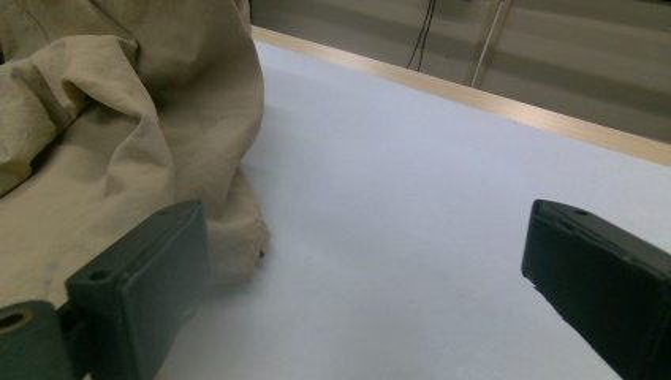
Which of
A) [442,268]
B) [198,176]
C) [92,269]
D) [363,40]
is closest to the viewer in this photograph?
[92,269]

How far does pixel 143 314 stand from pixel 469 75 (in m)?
1.527

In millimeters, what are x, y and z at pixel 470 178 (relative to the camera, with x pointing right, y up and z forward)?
(102, 9, 259)

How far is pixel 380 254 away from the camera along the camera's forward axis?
19.8 cm

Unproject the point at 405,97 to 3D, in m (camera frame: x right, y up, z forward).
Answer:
(0.073, 0.095, 0.353)

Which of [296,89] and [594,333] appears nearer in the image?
[594,333]

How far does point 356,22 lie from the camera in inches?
56.37

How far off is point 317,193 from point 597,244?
174 millimetres

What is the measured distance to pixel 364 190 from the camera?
23.8cm

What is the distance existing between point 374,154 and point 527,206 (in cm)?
11.6

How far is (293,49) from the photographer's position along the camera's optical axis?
18.81 inches

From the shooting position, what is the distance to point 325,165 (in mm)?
256

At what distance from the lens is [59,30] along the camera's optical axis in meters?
0.211

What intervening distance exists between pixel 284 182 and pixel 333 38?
1.441 m

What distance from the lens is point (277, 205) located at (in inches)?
8.73

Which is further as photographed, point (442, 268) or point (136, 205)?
point (442, 268)

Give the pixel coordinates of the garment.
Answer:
(119, 119)

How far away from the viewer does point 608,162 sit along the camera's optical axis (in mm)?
293
